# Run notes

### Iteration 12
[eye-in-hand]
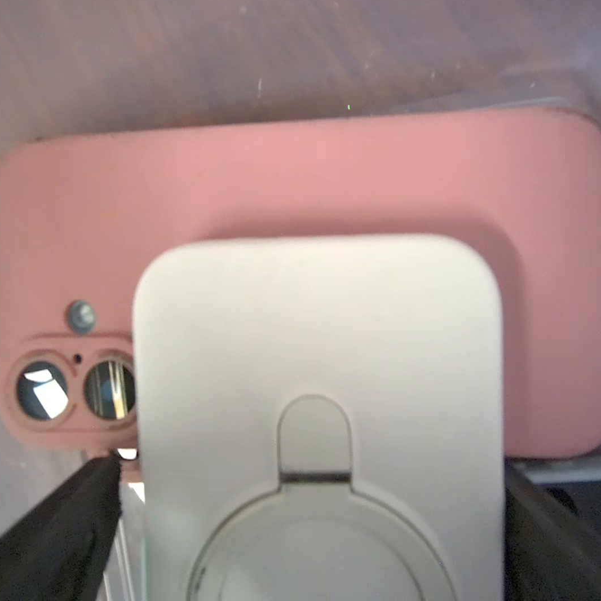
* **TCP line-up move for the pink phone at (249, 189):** Left 0.6 cm and up 6.2 cm.

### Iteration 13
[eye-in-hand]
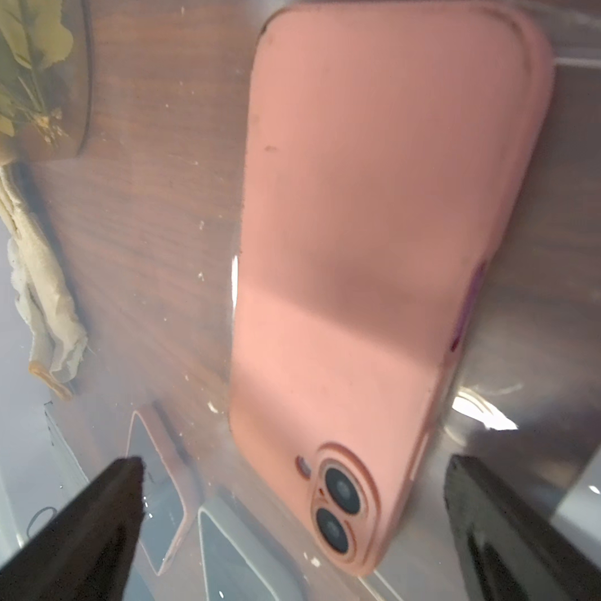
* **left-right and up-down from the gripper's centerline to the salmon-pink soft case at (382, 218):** Right 2.5 cm and up 5.7 cm.
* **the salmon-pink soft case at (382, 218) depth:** 8.9 cm.
